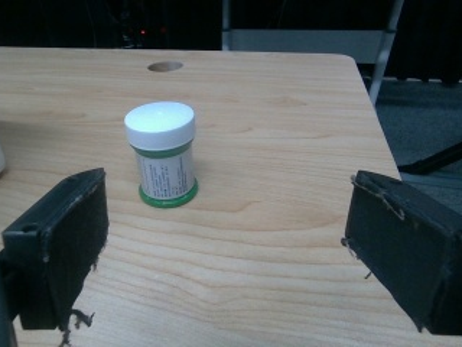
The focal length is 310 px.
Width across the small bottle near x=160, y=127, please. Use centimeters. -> 3.2 cm or so.
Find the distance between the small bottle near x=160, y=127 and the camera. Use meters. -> It's roughly 0.168 m from the lens.
